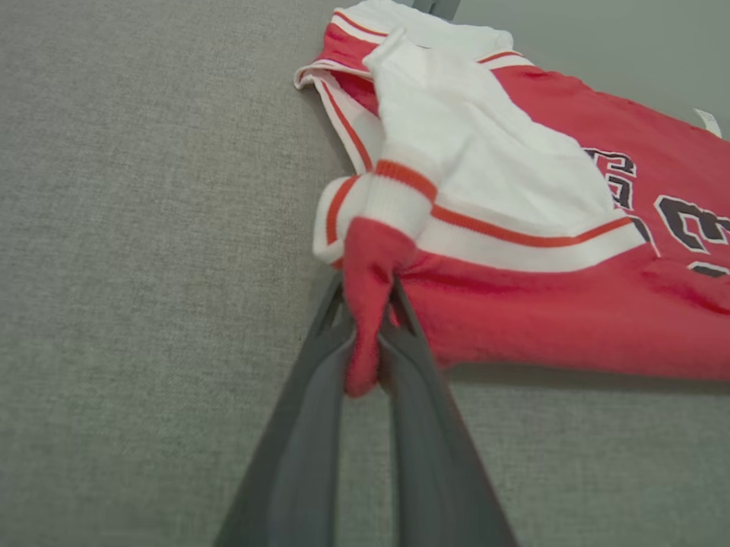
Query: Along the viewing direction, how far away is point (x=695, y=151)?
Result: 11.8 in
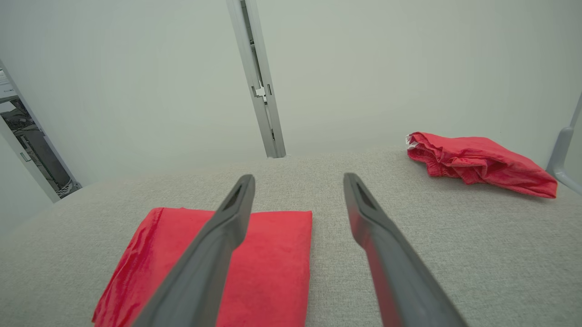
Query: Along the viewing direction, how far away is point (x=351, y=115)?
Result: 29.6 in
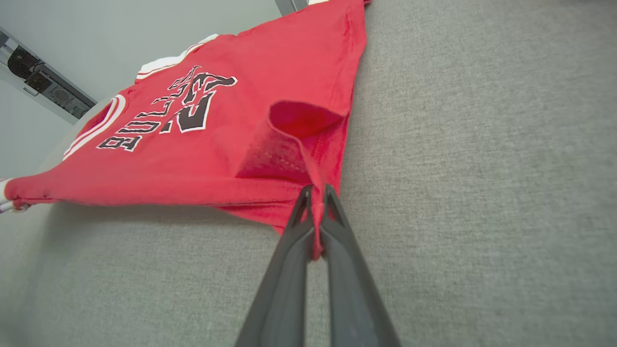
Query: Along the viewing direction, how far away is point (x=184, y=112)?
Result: 9.7 in
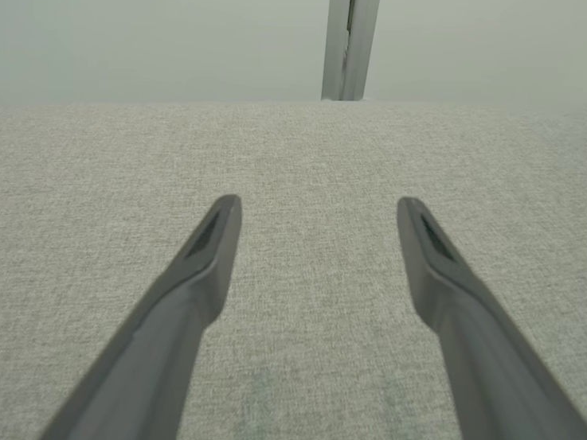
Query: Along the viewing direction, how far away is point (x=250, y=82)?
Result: 24.9 in
